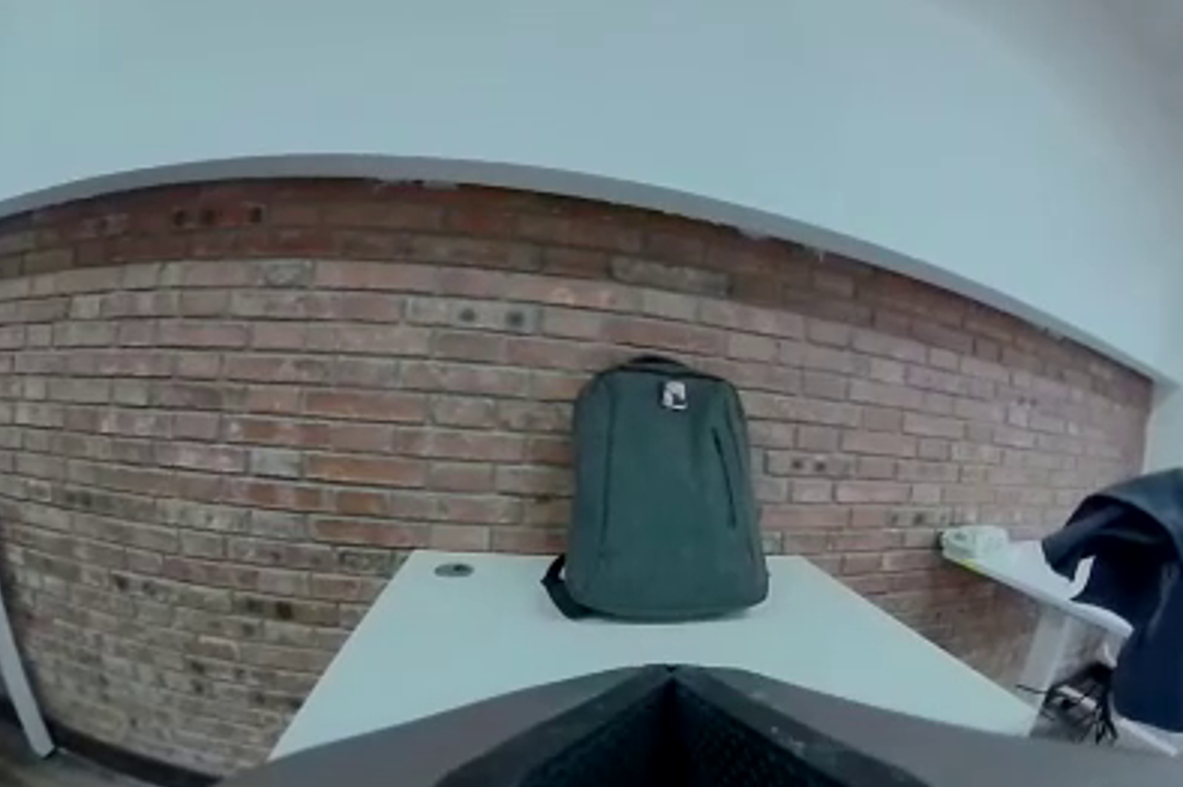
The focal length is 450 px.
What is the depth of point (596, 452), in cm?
64.9
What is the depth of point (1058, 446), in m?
1.189
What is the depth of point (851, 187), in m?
0.739
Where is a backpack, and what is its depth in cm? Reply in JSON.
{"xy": [665, 494], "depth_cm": 62.0}
